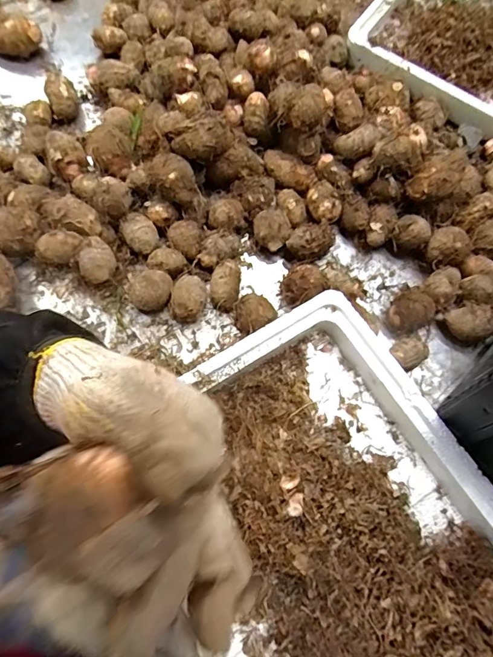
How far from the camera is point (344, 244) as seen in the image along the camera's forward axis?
0.559 metres

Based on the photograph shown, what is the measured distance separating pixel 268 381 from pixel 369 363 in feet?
0.370

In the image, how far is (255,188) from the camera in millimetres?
525

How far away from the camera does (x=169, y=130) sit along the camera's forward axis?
19.80 inches

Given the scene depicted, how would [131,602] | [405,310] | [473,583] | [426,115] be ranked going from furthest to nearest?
[426,115]
[405,310]
[473,583]
[131,602]

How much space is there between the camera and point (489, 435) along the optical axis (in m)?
0.382

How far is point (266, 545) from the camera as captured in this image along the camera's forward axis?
14.70 inches

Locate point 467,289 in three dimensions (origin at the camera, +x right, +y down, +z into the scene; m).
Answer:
(0.270, -0.048, 0.508)

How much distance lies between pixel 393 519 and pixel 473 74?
0.642 meters

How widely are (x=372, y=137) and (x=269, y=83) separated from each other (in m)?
0.162

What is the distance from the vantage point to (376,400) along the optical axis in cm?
47.3

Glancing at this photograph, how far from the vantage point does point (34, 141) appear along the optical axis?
1.799ft

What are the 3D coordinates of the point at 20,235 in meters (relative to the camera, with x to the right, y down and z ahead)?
(-0.265, -0.109, 0.487)

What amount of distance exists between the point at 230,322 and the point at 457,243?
290 mm

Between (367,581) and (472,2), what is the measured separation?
2.815 ft

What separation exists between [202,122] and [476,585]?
568 mm

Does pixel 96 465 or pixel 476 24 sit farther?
pixel 476 24

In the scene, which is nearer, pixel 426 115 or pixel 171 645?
pixel 171 645

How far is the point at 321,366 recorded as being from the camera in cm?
47.7

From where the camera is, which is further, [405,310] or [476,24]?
[476,24]

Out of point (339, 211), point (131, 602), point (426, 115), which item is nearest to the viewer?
point (131, 602)

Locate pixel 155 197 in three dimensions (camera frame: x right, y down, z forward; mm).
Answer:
(-114, -164, 520)

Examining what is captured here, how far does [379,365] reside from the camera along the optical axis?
450 millimetres
